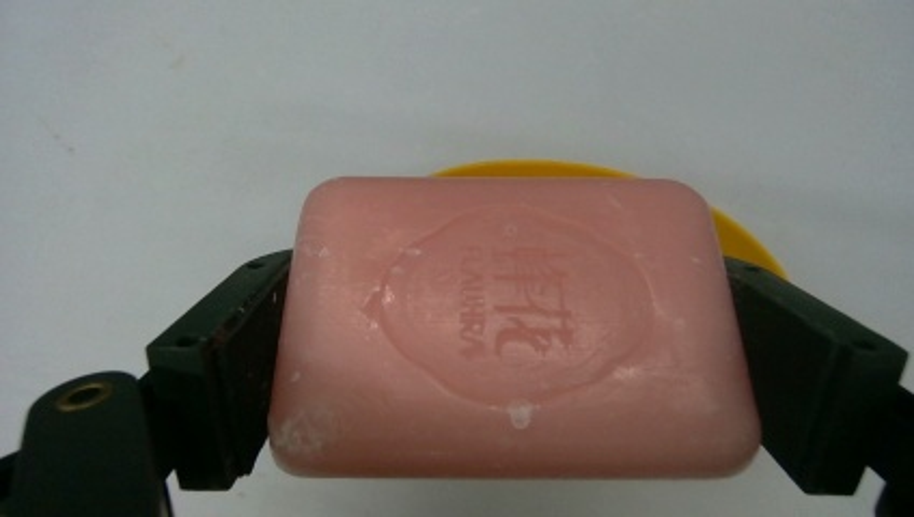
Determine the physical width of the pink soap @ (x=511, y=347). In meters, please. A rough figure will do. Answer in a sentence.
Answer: The width across the pink soap @ (x=511, y=347) works out to 0.05 meters.
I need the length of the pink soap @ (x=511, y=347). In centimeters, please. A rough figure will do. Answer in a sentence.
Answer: In the real world, the longest dimension of the pink soap @ (x=511, y=347) is about 7 centimeters.
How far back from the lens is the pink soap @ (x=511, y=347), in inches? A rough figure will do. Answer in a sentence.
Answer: The distance between the lens and the pink soap @ (x=511, y=347) is 3 inches.
